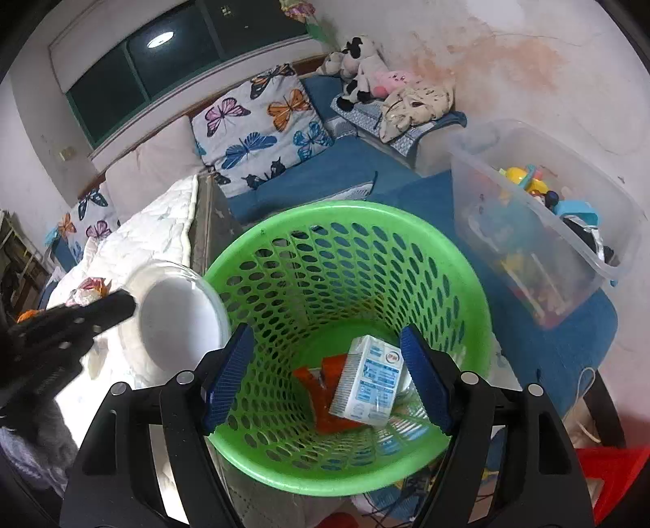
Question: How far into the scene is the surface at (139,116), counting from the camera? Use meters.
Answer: 1.250m, roughly.

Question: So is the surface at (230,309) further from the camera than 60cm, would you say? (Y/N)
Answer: N

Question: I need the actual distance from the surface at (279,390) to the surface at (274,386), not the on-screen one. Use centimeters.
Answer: They're about 1.1cm apart.

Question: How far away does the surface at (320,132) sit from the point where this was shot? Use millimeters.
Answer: About 1067mm from the camera.

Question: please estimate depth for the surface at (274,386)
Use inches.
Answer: It's about 12.1in away.

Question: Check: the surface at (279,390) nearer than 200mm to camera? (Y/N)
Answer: N

